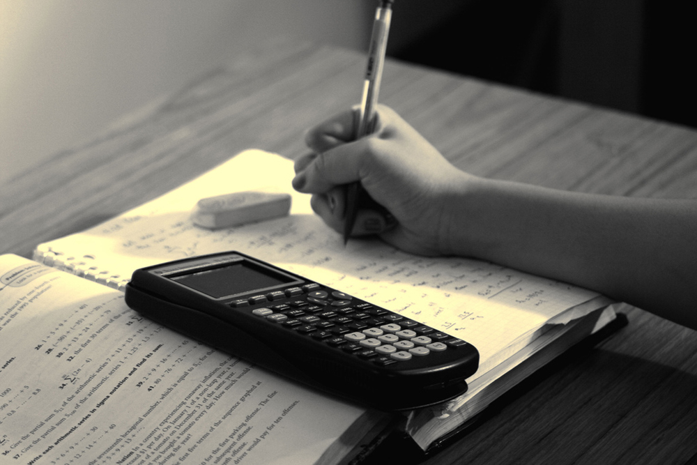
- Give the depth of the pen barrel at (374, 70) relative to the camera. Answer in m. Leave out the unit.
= 0.72
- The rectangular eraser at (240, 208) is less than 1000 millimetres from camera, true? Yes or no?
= yes
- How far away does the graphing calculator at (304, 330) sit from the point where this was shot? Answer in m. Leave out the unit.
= 0.56
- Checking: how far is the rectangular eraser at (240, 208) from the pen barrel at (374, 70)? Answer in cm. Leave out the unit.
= 11
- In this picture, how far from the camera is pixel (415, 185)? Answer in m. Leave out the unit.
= 0.69
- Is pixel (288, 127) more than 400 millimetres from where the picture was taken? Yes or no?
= yes
